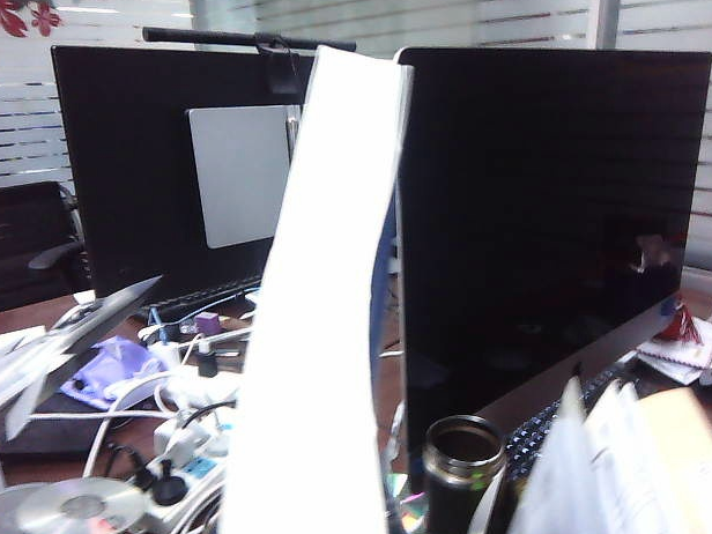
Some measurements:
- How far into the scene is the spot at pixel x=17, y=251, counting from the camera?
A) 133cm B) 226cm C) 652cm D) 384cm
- B)
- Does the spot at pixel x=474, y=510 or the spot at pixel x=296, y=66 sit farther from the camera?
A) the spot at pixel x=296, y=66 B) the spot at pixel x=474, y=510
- A)
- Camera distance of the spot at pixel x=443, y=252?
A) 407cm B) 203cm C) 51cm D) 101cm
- C)
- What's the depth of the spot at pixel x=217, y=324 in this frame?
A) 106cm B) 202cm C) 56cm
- A)
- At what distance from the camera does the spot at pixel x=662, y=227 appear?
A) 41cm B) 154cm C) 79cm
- C)
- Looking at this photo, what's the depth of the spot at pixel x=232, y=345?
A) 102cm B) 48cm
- A)
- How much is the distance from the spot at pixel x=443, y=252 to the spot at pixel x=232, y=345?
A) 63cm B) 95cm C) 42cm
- A)
